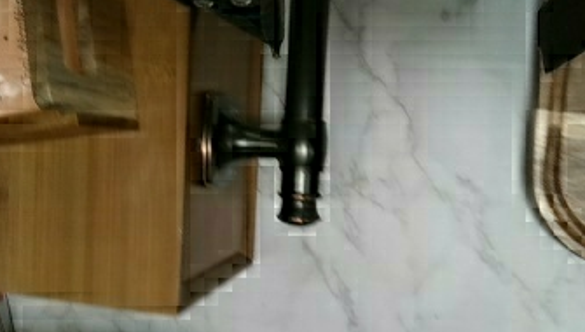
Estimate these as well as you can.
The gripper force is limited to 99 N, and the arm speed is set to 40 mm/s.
<question>How distant is the spot at x=224, y=325 from the spot at x=529, y=116 (millimetres)? Answer in JSON.</question>
<answer>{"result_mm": 251}</answer>
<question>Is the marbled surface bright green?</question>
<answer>No, it is white with grey veining.</answer>
<question>Distance of the spot at x=189, y=76 relative to the handle at pixel x=306, y=88 (millimetres)? Answer in JSON.</question>
<answer>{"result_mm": 63}</answer>
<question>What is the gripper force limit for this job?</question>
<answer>99 N.</answer>
<question>Tell me the distance between the camera and the handle at pixel x=306, y=88. Answer in millimetres. Answer in JSON.</question>
<answer>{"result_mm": 283}</answer>
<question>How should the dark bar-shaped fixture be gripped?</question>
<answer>Close the gripper firmly around the straight bar, keeping clear of the mounting post.</answer>
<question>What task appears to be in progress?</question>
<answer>The camera is close to a dark handle on a wooden panel, possibly to grasp it and open something, although the task is not certain.</answer>
